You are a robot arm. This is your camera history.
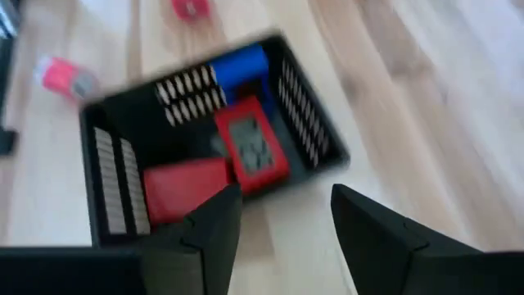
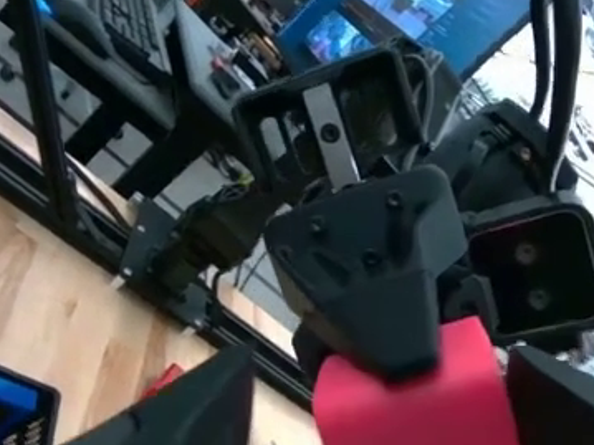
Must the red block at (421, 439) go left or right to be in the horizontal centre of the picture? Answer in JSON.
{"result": "left"}

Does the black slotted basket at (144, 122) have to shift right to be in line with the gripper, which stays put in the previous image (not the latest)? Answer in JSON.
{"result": true}

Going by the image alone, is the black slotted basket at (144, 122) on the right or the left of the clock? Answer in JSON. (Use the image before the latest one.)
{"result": "left"}

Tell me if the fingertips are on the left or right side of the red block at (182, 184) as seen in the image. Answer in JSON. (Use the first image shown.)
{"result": "right"}

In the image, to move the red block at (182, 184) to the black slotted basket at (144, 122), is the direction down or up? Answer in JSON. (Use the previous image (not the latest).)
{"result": "up"}

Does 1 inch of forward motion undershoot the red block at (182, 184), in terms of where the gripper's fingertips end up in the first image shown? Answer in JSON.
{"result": true}

